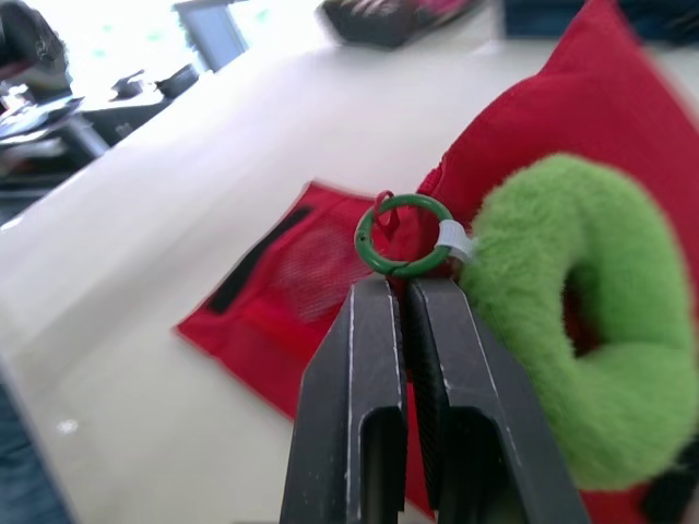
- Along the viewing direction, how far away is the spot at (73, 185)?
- Depth: 0.662 metres.
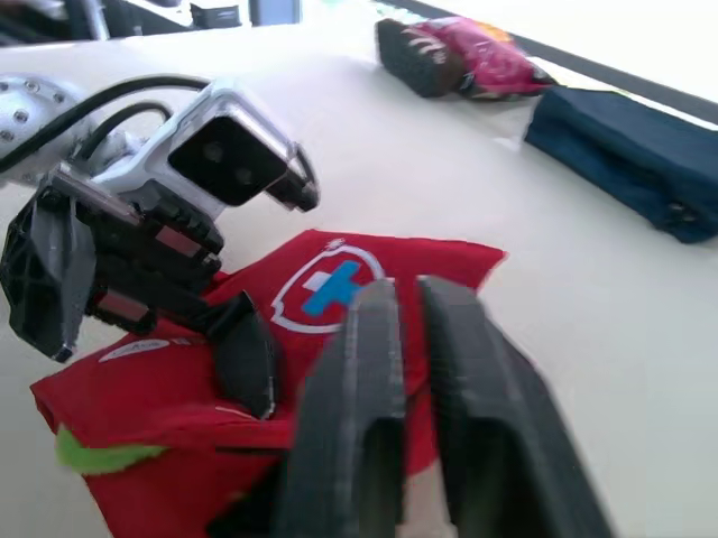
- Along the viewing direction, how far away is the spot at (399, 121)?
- Depth: 0.531 metres.
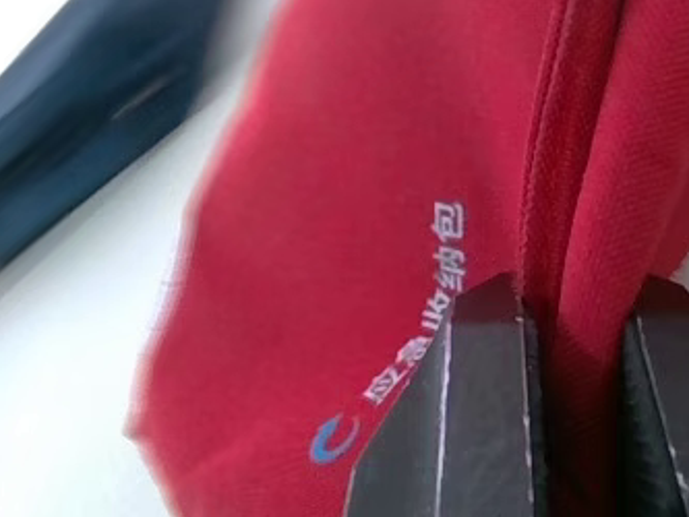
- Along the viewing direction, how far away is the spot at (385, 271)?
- Depth: 0.134 metres.
